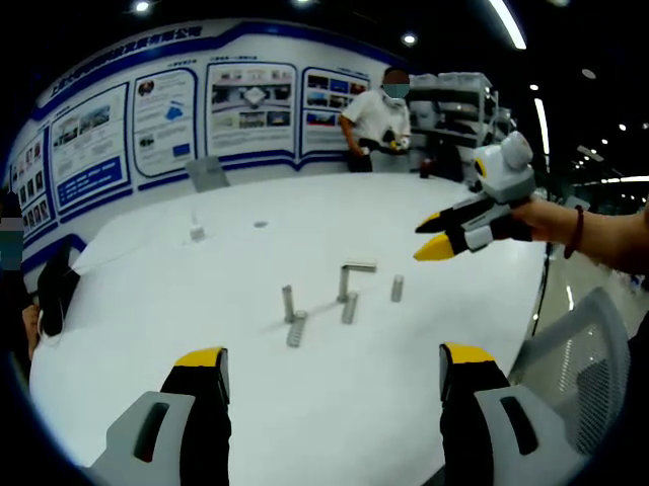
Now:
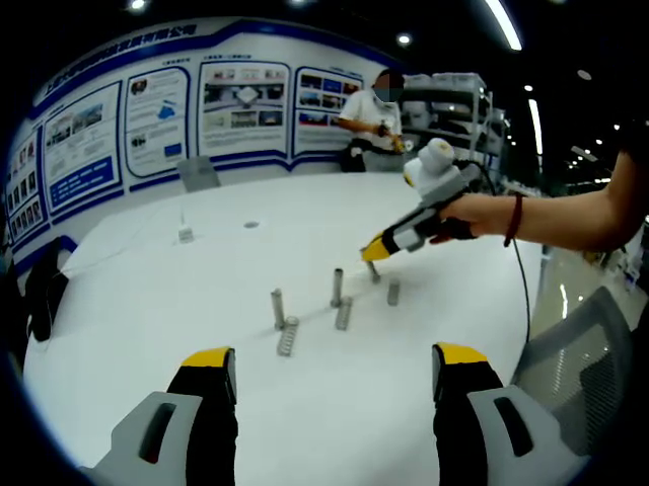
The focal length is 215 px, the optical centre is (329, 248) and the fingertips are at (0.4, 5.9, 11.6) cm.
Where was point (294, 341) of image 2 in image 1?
[303, 334]
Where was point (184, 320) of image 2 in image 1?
[195, 315]
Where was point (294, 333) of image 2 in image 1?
[303, 326]
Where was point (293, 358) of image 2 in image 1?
[302, 350]
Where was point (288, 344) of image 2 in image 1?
[297, 336]
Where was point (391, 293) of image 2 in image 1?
[395, 289]
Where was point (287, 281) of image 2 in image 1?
[296, 278]
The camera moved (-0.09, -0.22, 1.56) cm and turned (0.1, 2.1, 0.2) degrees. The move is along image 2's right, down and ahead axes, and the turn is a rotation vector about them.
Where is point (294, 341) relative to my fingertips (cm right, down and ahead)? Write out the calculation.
Match in image 1: (303, 334)
Lens distortion: small
Corrected for the turn = (303, 334) rotated by (-0.1, -2.1, -0.2) degrees = (295, 335)
Shift in y = 335 − 341 = -6 px, too small to triangulate
Depth ≈ 23.5 cm
Right of the camera ≈ -4.1 cm
Down from the camera ≈ 11.1 cm
From the fingertips = (right, down, depth) − fingertips = (-4.1, 11.1, 23.5) − (0.4, 5.9, 11.6) = (-4.5, 5.2, 11.9) cm
Between the fingers? no
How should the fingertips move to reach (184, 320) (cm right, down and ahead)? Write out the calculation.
Match in image 1: (195, 315)
Lens distortion: too large to triangulate
Depth ≈ 23.8 cm
Right of the camera ≈ -20.3 cm
Down from the camera ≈ 10.2 cm
From the fingertips = (right, down, depth) − fingertips = (-20.3, 10.2, 23.8) − (0.4, 5.9, 11.6) = (-20.7, 4.3, 12.2) cm
Between the fingers? no
